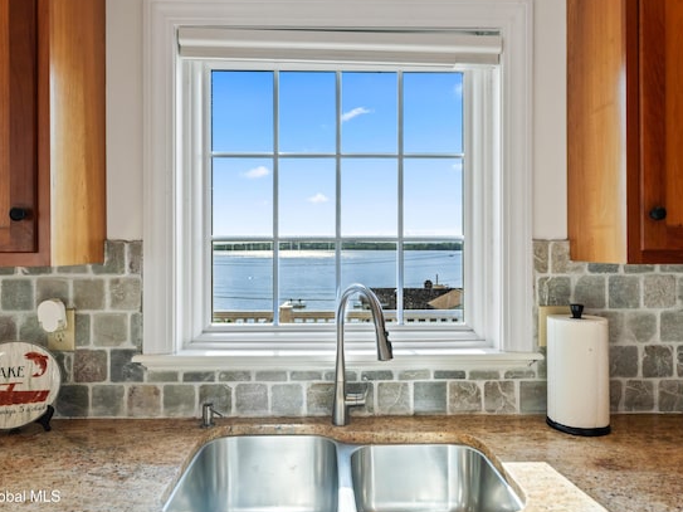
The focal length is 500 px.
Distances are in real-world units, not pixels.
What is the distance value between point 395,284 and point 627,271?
2.34 ft

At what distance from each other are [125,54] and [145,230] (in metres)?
0.53

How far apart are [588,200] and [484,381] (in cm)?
61

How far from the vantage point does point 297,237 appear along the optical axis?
1.68m

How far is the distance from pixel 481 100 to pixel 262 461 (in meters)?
1.30

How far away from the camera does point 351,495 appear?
1177mm

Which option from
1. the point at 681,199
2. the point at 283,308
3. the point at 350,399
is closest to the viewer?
the point at 681,199

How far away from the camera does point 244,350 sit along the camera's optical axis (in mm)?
1597

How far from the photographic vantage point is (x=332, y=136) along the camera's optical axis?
66.2 inches

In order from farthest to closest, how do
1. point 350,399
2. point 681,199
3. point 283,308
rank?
point 283,308 > point 350,399 > point 681,199

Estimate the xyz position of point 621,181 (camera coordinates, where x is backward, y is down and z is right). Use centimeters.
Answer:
(-125, -18, 70)

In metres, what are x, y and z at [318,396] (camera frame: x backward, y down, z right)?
(-1.52, 0.43, -0.07)

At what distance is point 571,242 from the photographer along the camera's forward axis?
5.04ft

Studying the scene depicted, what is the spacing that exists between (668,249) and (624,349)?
454mm

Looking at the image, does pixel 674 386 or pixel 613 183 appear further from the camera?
pixel 674 386

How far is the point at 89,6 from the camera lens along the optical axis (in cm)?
138

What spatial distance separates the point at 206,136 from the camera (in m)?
1.65

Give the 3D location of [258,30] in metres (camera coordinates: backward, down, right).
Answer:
(-1.50, -0.68, -0.25)

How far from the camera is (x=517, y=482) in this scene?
3.62 feet

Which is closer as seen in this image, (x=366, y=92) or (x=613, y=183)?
(x=613, y=183)

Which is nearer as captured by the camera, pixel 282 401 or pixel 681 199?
pixel 681 199

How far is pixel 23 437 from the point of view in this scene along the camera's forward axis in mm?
1350

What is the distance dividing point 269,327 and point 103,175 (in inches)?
27.6
